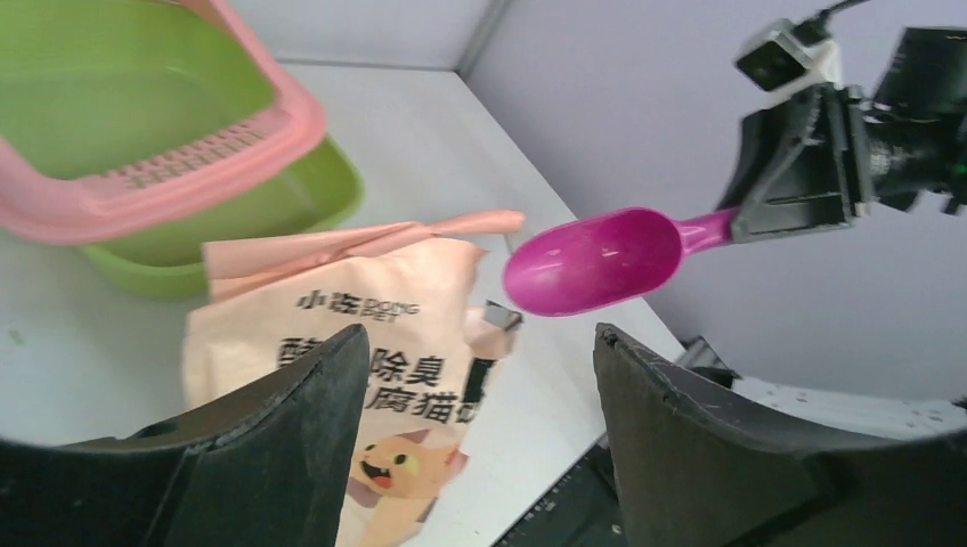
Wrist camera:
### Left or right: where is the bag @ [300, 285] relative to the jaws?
Left

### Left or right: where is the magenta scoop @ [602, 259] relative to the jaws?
Right

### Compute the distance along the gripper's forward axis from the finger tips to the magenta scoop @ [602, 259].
12.7 cm

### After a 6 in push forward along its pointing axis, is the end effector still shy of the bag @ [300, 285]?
No

